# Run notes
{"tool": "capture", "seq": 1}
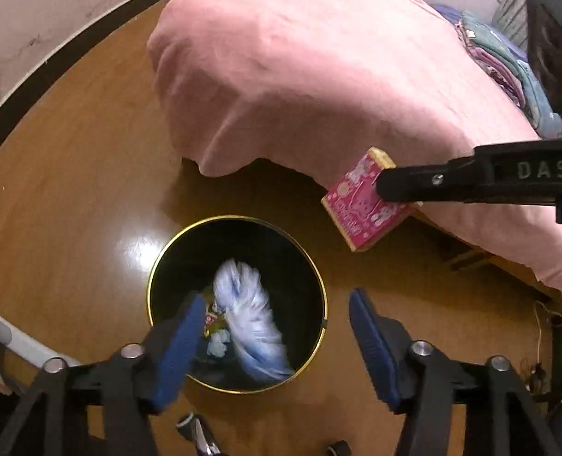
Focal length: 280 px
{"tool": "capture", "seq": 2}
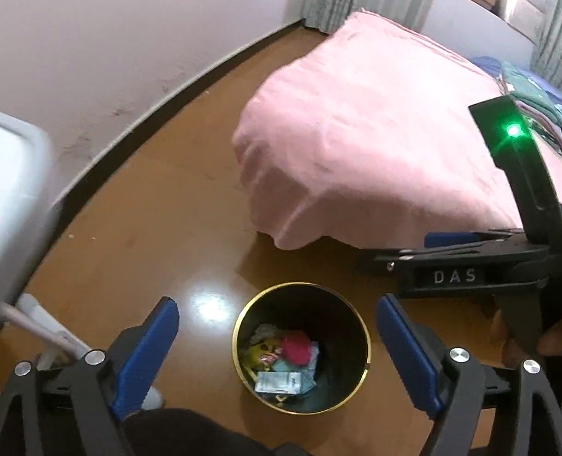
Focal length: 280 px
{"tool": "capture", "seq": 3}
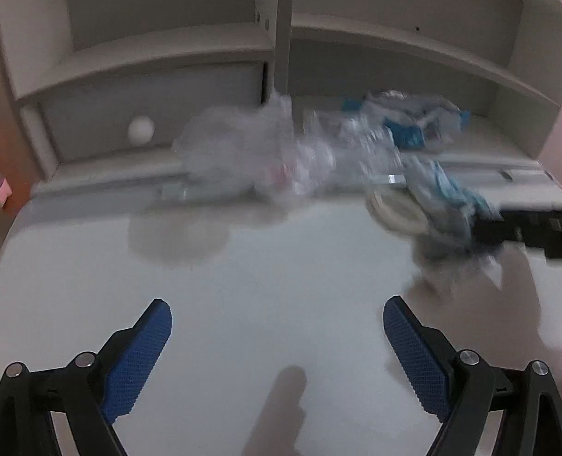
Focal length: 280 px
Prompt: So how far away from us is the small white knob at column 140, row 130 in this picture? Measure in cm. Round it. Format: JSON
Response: {"result_cm": 23}

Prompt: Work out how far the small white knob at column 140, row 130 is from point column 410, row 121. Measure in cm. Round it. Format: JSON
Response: {"result_cm": 28}

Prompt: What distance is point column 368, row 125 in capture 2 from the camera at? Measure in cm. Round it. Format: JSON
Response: {"result_cm": 55}

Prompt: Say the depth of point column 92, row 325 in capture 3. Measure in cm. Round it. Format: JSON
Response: {"result_cm": 15}

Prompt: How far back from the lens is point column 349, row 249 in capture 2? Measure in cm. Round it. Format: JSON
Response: {"result_cm": 85}

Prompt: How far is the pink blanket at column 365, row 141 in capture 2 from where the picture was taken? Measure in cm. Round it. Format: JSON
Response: {"result_cm": 51}

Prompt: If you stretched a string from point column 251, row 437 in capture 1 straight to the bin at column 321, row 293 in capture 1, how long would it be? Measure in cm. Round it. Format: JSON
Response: {"result_cm": 38}

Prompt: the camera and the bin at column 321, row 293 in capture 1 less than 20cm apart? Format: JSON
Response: {"result": false}

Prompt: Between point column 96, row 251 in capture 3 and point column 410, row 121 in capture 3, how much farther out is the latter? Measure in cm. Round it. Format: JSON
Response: {"result_cm": 9}

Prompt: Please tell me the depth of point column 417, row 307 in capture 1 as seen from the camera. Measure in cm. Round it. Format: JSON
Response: {"result_cm": 73}

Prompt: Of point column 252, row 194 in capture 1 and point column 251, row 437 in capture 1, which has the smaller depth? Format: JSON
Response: {"result": "point column 251, row 437 in capture 1"}

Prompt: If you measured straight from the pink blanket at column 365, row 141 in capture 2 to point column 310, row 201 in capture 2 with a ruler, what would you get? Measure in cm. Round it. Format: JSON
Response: {"result_cm": 16}

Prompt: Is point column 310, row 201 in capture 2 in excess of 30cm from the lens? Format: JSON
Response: {"result": true}

